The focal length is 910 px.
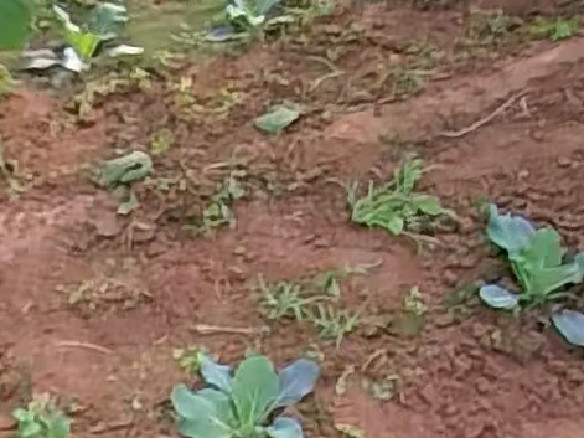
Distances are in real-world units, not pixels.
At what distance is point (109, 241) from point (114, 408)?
35.2cm

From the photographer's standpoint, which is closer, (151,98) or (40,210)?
(40,210)

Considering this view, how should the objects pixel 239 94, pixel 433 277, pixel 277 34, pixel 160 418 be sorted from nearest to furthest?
pixel 160 418
pixel 433 277
pixel 239 94
pixel 277 34

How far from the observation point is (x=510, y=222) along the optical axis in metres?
1.560

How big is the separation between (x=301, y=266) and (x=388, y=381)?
11.76 inches

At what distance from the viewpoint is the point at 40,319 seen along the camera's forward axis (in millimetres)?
1549

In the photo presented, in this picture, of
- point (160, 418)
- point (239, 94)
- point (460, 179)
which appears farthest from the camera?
point (239, 94)

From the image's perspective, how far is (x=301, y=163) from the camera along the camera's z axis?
1768 millimetres

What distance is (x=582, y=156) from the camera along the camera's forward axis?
1773mm

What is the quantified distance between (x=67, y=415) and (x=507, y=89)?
3.662 ft

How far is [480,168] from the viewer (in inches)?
69.51

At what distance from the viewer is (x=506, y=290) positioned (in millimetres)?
1504

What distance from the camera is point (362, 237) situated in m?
1.640

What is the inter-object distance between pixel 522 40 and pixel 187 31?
81.2cm

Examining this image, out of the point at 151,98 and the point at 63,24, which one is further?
the point at 63,24

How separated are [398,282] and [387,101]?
1.594ft

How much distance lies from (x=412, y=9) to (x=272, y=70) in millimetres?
460

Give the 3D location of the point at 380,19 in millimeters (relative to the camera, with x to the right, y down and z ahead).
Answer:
(224, -508, 2284)

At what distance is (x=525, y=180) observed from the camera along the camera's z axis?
5.621 ft

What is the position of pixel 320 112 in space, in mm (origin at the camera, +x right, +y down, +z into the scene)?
(59, -221, 1869)

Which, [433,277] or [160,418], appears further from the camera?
[433,277]

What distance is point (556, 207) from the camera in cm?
166.1

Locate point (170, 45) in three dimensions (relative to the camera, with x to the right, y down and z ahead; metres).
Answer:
(-0.299, -0.428, 2.250)
